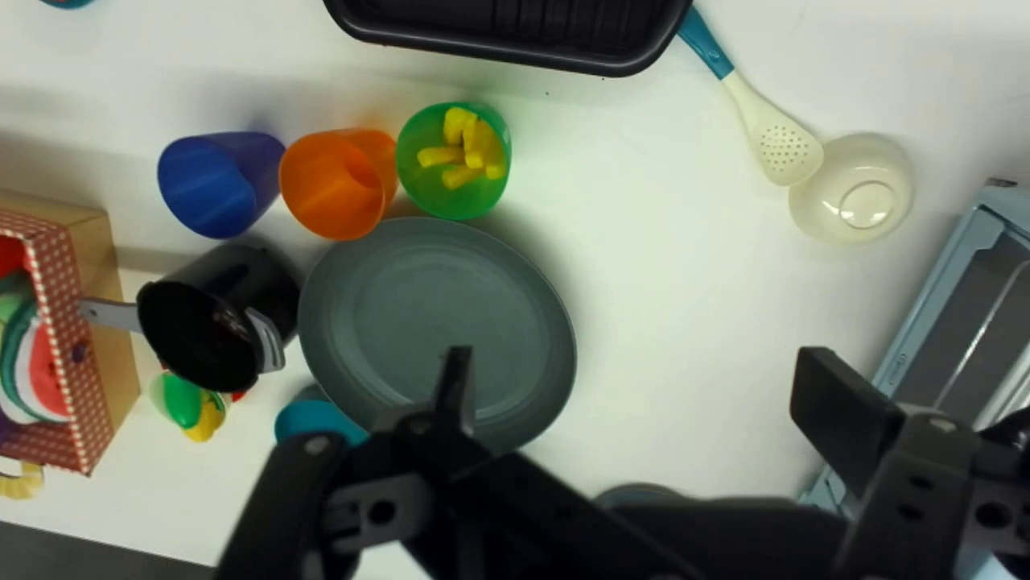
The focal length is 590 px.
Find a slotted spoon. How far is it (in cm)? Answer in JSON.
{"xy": [784, 150], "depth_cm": 41.1}
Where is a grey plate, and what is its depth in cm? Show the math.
Position in the image: (439, 321)
Opposite edges: (299, 305), (576, 354)
Apparent span = √((576 − 299)² + (354 − 305)²) = 281 px
True span ≈ 25.0 cm
Depth = focal length × true span / apparent span = 590 × 25.0 / 281 = 52.5 cm
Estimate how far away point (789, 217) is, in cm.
44.0
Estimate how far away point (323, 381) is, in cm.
57.0
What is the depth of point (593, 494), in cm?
61.6
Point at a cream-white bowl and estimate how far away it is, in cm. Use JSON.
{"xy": [852, 189], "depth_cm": 42.0}
